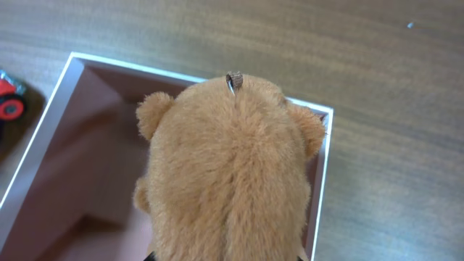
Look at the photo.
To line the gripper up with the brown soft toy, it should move 0.2 centimetres to the left and 2.5 centimetres up.
